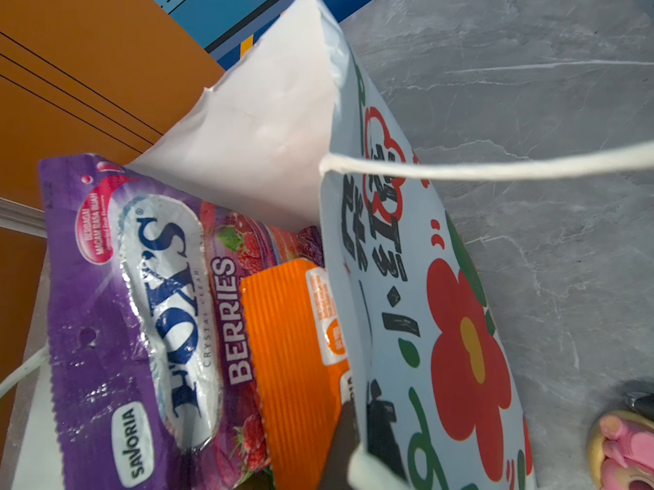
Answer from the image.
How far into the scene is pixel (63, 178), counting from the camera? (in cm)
13.6 centimeters
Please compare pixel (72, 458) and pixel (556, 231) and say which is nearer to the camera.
pixel (72, 458)
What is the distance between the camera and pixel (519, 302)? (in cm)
28.3 centimeters
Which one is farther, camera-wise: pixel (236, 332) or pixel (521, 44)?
pixel (521, 44)
